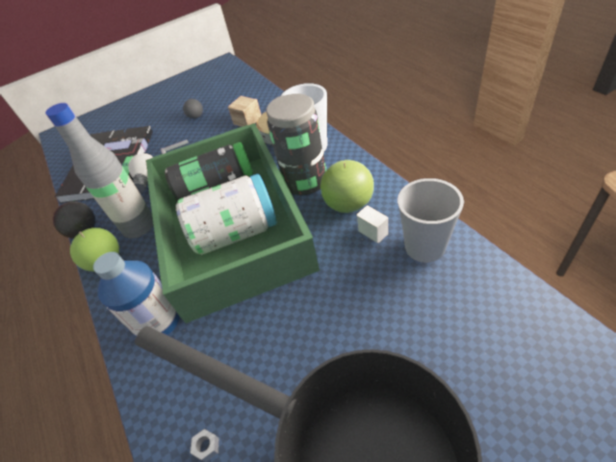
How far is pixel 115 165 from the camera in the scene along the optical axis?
597 millimetres

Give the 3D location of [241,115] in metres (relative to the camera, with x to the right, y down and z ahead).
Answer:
(-0.137, -0.238, 0.825)

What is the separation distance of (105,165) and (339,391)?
44.8 cm

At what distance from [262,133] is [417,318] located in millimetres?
463

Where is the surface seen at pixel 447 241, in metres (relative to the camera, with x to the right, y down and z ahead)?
(0.183, 0.013, 0.528)

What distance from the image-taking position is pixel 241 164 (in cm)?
66.0

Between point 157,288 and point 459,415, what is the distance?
1.212 feet

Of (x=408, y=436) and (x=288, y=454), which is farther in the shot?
(x=408, y=436)

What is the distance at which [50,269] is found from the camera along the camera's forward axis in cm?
187.2

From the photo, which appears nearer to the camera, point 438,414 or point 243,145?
point 438,414

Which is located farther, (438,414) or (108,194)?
(108,194)

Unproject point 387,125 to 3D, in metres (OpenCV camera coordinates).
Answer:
(0.434, -0.575, 2.197)

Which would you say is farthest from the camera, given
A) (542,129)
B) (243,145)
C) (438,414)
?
(542,129)

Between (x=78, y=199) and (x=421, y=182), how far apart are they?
63.7 centimetres

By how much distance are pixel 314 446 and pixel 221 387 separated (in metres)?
0.126

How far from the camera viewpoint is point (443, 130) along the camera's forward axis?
2.097m

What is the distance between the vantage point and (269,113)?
23.18 inches

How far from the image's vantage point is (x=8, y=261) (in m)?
1.950

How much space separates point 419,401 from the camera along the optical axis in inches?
17.00

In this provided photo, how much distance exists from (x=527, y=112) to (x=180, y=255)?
1782 millimetres

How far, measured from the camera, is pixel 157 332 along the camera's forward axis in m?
0.412

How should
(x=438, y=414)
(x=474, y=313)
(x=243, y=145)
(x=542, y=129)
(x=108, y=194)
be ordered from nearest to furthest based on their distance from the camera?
(x=438, y=414), (x=474, y=313), (x=108, y=194), (x=243, y=145), (x=542, y=129)

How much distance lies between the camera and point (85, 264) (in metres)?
0.605
